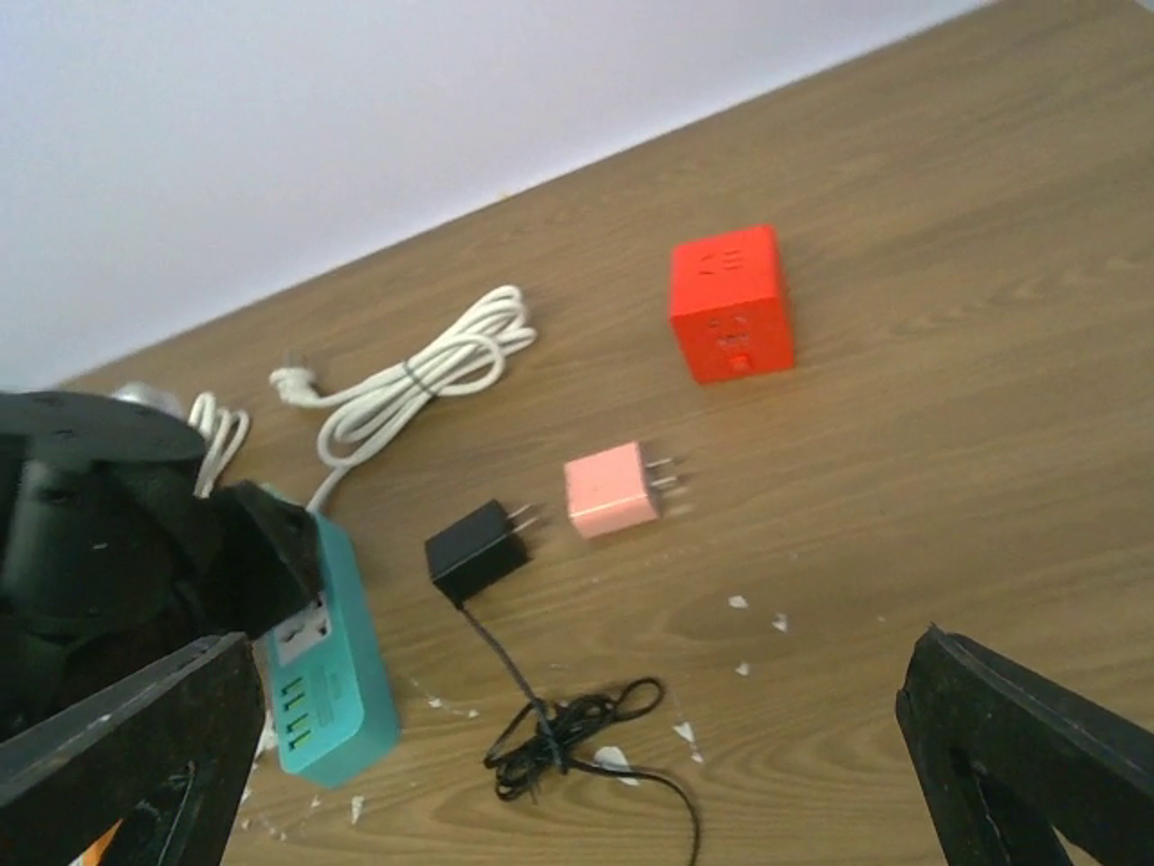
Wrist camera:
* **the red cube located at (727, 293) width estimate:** 6.0 cm
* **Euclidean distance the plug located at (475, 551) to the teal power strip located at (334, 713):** 10.4 cm
